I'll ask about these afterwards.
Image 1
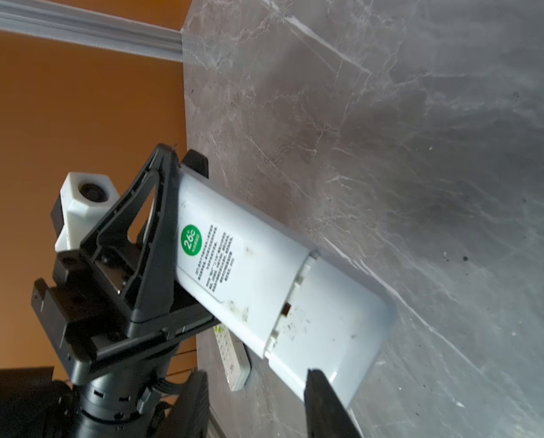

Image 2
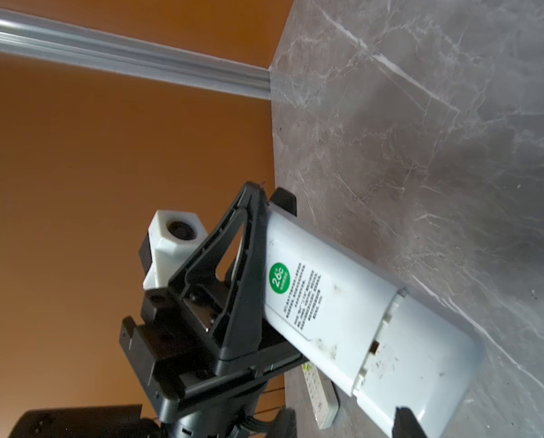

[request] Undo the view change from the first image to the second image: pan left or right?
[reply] right
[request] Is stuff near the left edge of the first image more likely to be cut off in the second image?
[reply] no
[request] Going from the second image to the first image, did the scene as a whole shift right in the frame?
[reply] no
